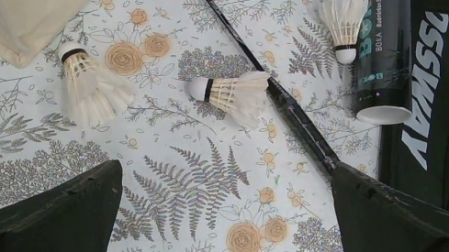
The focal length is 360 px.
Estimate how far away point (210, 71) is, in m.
0.423
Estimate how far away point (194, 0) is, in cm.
43.8
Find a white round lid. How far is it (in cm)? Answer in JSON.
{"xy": [376, 115], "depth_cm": 46.6}
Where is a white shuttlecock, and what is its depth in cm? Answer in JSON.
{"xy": [241, 97], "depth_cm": 37.5}
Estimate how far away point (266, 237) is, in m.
0.399
